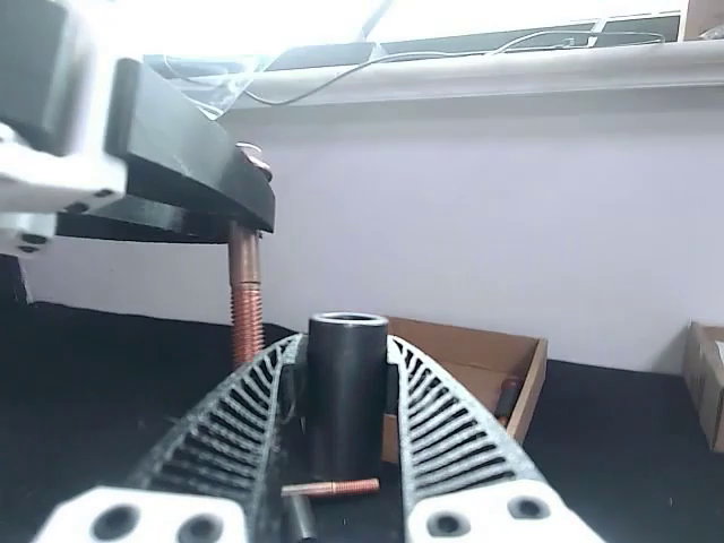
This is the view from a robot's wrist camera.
(1) Straight-line distance, pixel <137, 87> to the black sleeve seen at <347, 385>?
Solution: 3.3 inches
(2) What's the camera's distance to the black sleeve seen at <347, 385>?
Solution: 4.8 inches
(3) How far does pixel <484, 58> lie from the point of view of this shot?
Solution: 16.1 inches
(4) I want to know how far pixel <553, 209> is from the camera.
Solution: 17.7 inches
(5) Range to pixel <19, 483>?
Solution: 14.9 inches
(6) What's the camera's distance to pixel <448, 503>?
Solution: 3.1 inches
